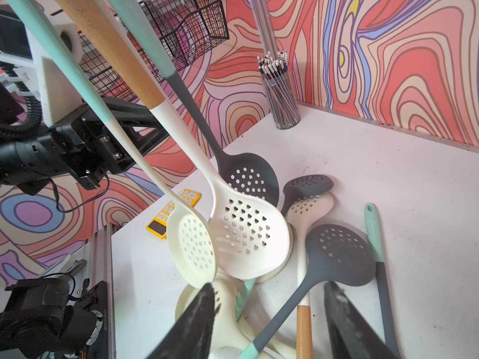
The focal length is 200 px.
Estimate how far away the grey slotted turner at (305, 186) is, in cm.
41.2
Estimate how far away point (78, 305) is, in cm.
43.4
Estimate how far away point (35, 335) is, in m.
0.31
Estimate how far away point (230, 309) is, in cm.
27.9
